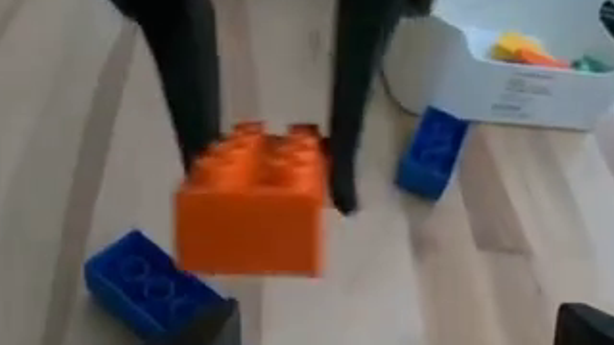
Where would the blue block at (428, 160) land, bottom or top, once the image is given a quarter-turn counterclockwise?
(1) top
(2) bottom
(1) top
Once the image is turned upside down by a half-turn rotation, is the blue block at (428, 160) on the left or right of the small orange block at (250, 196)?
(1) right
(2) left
(2) left
